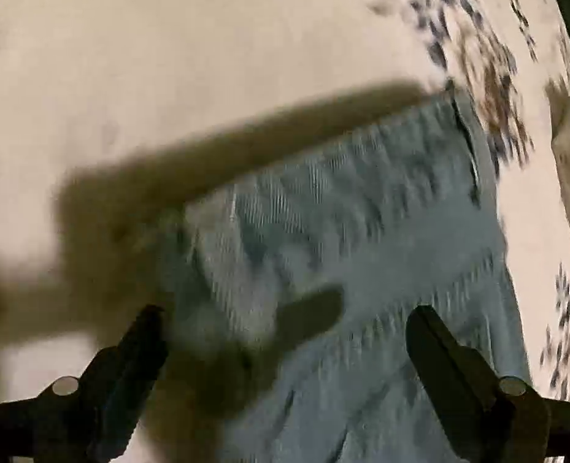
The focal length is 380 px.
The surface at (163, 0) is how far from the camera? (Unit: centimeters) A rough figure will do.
14
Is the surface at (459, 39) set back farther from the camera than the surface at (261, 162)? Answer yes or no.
yes
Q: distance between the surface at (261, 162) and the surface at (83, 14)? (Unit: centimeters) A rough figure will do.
11
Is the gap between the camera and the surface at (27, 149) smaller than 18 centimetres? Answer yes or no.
yes
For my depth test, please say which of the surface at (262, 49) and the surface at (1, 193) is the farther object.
surface at (262, 49)
